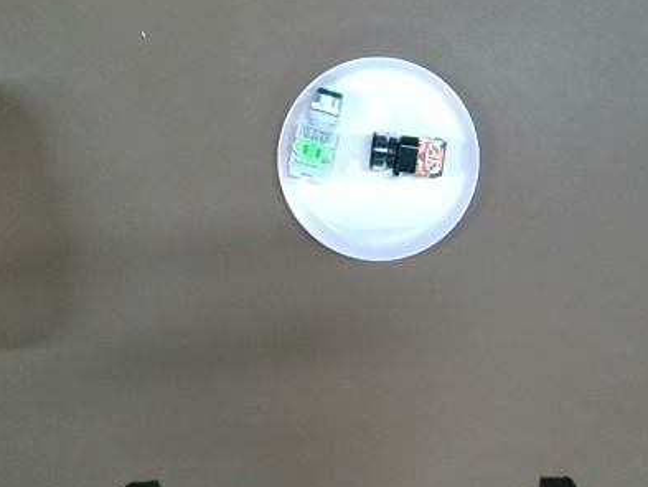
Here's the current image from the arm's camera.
Input: How far back from the lens is the surface at column 0, row 345?
Output: The surface at column 0, row 345 sits 26.3 inches from the camera.
Input: Please estimate how far the surface at column 203, row 61 lies from the surface at column 477, row 264.
Output: The surface at column 477, row 264 lies at a distance from the surface at column 203, row 61 of about 12.5 inches.
Input: The surface at column 310, row 334 to the surface at column 0, row 345, how far?
Output: Measured point to point, the surface at column 310, row 334 and the surface at column 0, row 345 are 12.2 inches apart.
Input: Depth estimate for the surface at column 310, row 334, please.
Output: Seen from the camera, the surface at column 310, row 334 lies at a depth of 24.9 inches.
